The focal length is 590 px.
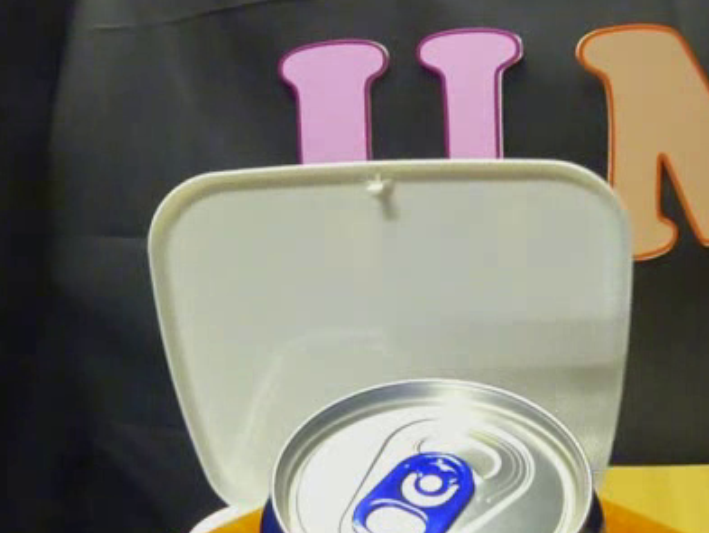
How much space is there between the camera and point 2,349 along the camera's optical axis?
693 mm

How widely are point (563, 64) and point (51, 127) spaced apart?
2.399 ft

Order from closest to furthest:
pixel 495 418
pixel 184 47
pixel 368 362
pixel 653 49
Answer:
pixel 495 418 < pixel 368 362 < pixel 653 49 < pixel 184 47

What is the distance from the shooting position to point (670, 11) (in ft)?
1.606

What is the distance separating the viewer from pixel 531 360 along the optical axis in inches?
8.27

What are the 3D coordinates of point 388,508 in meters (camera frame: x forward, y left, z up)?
(0.094, -0.005, -0.049)

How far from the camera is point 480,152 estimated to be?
60.2 centimetres

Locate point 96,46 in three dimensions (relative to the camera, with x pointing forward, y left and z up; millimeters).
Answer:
(757, 411, 371)

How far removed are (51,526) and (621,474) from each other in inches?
33.78

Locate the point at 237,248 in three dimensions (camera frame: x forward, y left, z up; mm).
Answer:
(223, 47, 8)

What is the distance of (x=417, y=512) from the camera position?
9.2 cm

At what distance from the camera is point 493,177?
18.9 cm

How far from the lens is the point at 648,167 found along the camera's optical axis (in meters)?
0.536

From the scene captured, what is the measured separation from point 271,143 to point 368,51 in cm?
17.7

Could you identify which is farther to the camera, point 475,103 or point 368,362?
point 475,103

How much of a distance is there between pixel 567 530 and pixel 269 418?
18.3 cm

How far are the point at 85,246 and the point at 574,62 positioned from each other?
0.743 meters

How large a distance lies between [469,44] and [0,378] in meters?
0.789

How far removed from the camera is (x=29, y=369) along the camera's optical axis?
74.7 cm

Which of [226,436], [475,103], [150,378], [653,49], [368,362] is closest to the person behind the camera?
[368,362]

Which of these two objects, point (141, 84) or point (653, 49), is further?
point (141, 84)

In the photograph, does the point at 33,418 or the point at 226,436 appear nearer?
the point at 226,436

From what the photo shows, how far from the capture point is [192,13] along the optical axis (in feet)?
2.284
